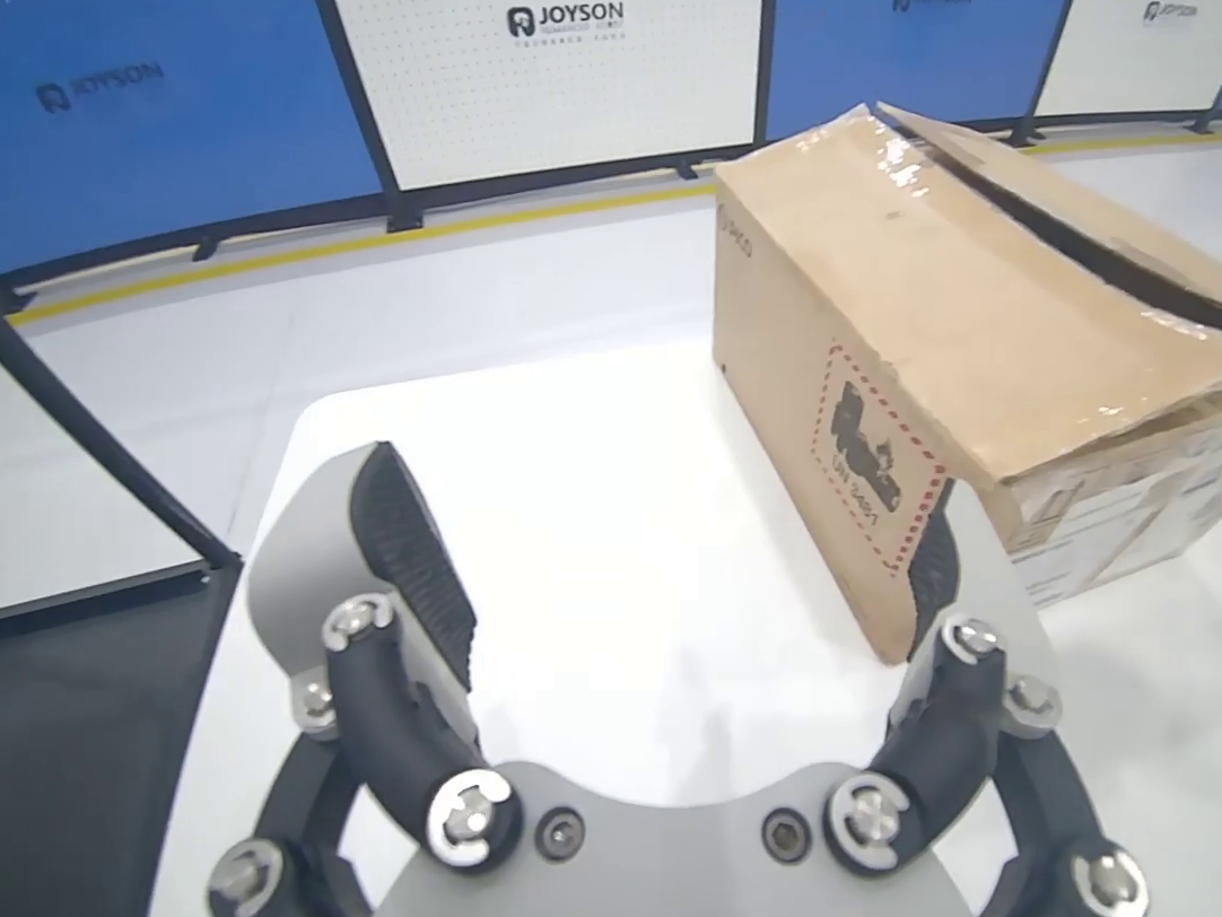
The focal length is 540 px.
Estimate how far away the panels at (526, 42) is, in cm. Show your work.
Real span ≈ 150.1 cm
Endpoints: (333, 42), (767, 42)
Span in the image = 767 − 333 = 434 px
Depth = focal length × real span ÷ span in the image = 540 × 150.1 ÷ 434 = 186.8 cm
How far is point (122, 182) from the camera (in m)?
1.658
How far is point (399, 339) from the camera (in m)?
1.576
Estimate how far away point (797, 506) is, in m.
0.374
